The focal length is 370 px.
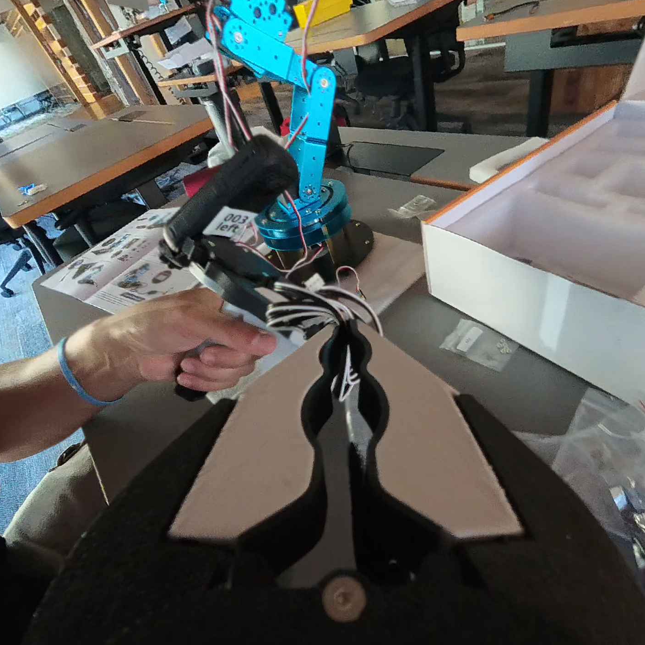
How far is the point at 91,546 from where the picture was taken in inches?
2.41

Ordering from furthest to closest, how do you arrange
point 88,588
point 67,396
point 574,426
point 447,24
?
point 447,24, point 67,396, point 574,426, point 88,588

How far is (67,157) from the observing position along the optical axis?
60.30 inches

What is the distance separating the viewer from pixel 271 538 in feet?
0.207

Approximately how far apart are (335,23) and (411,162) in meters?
1.875

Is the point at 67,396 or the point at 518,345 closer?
the point at 518,345

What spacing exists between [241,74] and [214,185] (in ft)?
9.804

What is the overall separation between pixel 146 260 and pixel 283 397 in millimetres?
704

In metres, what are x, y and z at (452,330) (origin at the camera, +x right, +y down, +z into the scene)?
(0.130, 0.010, 0.355)

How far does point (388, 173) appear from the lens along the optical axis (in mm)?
679

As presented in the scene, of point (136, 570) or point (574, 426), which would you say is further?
point (574, 426)

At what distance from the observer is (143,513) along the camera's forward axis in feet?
0.217

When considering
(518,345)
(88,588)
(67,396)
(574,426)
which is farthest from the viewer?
(67,396)

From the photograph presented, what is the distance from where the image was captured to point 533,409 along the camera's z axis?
268mm

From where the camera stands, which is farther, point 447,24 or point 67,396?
point 447,24

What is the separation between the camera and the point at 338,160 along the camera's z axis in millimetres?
798

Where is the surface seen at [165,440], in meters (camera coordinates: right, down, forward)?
(-0.157, 0.122, 0.373)

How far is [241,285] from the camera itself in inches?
10.06

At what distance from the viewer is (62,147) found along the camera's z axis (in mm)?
1765

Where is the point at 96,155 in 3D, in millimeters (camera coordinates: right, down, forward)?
(-749, -547, 1378)

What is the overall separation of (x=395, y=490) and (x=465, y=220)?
346 mm

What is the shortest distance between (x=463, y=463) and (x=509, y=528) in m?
0.015

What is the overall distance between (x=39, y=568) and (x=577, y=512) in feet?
1.841
